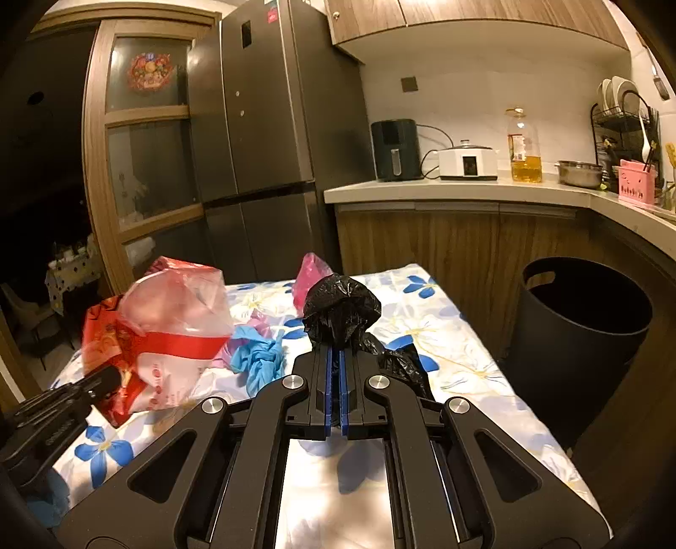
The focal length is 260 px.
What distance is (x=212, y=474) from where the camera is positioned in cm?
4.6

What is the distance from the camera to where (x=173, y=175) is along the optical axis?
115.9 cm

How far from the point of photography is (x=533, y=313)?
222 millimetres

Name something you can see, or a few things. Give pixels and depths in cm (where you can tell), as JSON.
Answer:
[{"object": "black bag", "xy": [342, 312], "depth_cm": 10.6}, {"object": "pink bag", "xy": [310, 278]}, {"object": "bin", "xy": [579, 320]}, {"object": "tabletop", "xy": [444, 350], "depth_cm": 29.1}]

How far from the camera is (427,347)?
0.301 meters

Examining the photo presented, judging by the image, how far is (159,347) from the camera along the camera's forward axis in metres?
0.132

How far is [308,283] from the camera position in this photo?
1.132 ft

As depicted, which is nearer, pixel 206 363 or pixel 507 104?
pixel 206 363

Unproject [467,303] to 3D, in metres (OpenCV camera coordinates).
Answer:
(0.489, 0.126, 0.852)

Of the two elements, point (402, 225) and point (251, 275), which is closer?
point (402, 225)

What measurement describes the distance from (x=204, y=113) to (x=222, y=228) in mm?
607

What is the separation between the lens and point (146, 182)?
101.9cm

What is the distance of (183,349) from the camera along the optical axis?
0.141 metres

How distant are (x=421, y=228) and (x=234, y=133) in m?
0.849

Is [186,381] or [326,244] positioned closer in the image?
[186,381]

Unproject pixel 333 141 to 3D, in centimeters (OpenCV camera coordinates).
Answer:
(-0.4, -54.2, 100.5)

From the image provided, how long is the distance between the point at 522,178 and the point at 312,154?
897mm

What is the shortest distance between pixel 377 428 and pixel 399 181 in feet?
3.705
